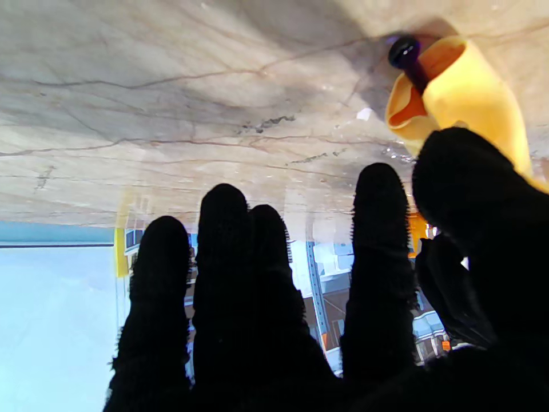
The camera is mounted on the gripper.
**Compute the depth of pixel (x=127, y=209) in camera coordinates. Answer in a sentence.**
Pixel (x=127, y=209) sits 12.4 inches from the camera.

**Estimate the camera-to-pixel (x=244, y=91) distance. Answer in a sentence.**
The z-distance from the camera to pixel (x=244, y=91) is 5.0 inches.

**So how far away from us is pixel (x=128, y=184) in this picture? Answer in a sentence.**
The distance between the lens and pixel (x=128, y=184) is 9.5 inches.

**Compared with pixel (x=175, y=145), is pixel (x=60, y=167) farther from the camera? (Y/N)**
Y

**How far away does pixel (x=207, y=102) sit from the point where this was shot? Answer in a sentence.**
The depth of pixel (x=207, y=102) is 5.3 inches.

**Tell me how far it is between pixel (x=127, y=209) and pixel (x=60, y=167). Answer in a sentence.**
The straight-line distance between pixel (x=127, y=209) and pixel (x=60, y=167) is 4.5 inches.

